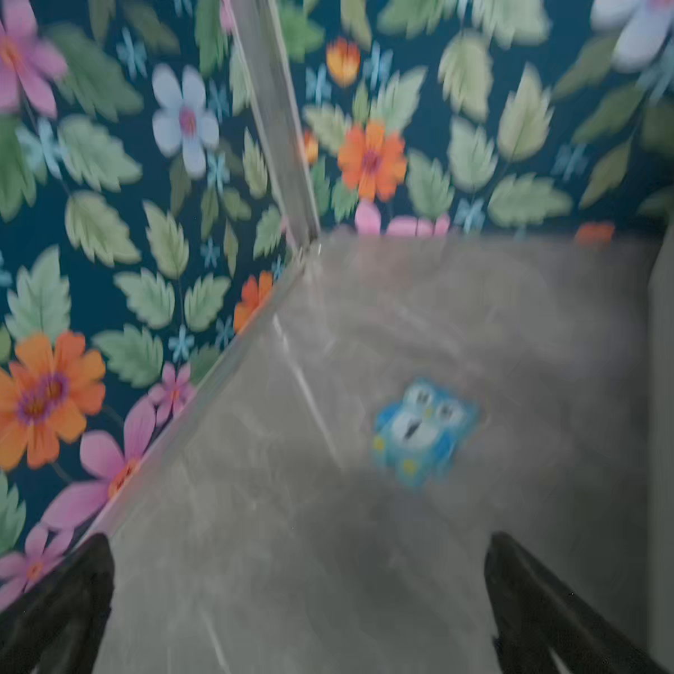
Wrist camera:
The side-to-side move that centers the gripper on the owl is 9.1 cm to the right.
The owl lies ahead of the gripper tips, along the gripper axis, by 16.4 cm.
